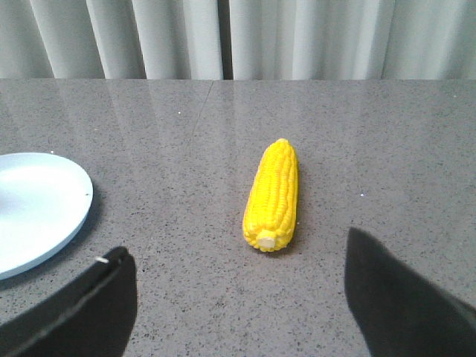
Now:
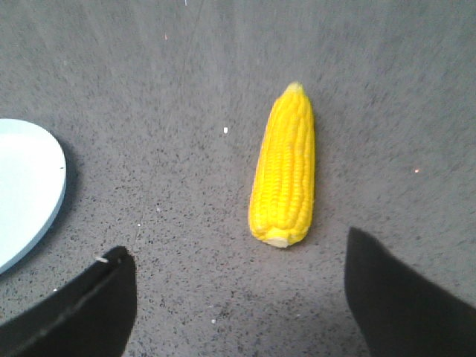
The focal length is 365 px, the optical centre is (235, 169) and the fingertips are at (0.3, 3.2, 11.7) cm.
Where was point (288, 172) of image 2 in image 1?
[276, 189]
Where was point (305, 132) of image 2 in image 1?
[289, 165]
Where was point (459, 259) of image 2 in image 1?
[421, 264]
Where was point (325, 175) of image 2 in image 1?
[307, 205]
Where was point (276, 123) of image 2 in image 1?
[266, 160]
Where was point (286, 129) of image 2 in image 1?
[274, 163]
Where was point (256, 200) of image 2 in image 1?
[249, 210]
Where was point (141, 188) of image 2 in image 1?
[153, 214]
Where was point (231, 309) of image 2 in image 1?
[226, 300]
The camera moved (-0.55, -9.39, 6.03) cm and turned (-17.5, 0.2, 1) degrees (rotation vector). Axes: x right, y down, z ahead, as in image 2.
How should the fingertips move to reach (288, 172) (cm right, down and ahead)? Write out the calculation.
Match in image 1: (276, 189)
Lens distortion: small
Without the rotation = (276, 189) rotated by (17.5, -0.2, -1) degrees = (275, 75)
Parallax in y = 75 - 172 = -97 px
Pixels from centre = 75 - 169 = -94 px
Depth = (focal length · move down - pixels from centre · move ahead) / parallax = (365 · (-9.39) - (-94) · 6.03) / (-97) = (-3427.35 - (-566.82)) / (-97) = -2860.53 / (-97) = 29.5 cm
Right of the camera = (x - centre x) · depth / focal length = (288 - 235) · 29.5 / 365 = 4.3 cm
Down from the camera = (y - centre y) · depth / focal length = (172 - 169) · 29.5 / 365 = 0.2 cm
Offset = (right, down, depth) - fingertips = (4.3, 0.2, 29.5) - (0.3, 3.2, 11.7) = (4.0, -3.0, 17.8) cm
Between the fingers? no
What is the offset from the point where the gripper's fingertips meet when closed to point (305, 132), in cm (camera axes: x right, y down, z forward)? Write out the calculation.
Match in image 1: (289, 165)
Lens distortion: small
Without the rotation = (289, 165) rotated by (17.5, -0.2, -1) degrees = (289, 49)
Parallax in y = 49 - 132 = -83 px
Pixels from centre = 49 - 169 = -120 px
Depth = (focal length · move down - pixels from centre · move ahead) / parallax = (365 · (-9.39) - (-120) · 6.03) / (-83) = (-3427.35 - (-723.6)) / (-83) = -2703.75 / (-83) = 32.6 cm
Right of the camera = (x - centre x) · depth / focal length = (305 - 235) · 32.6 / 365 = 6.3 cm
Down from the camera = (y - centre y) · depth / focal length = (132 - 169) · 32.6 / 365 = -3.3 cm
Offset = (right, down, depth) - fingertips = (6.3, -3.3, 32.6) - (0.3, 3.2, 11.7) = (6.0, -6.5, 20.9) cm
Between the fingers? no
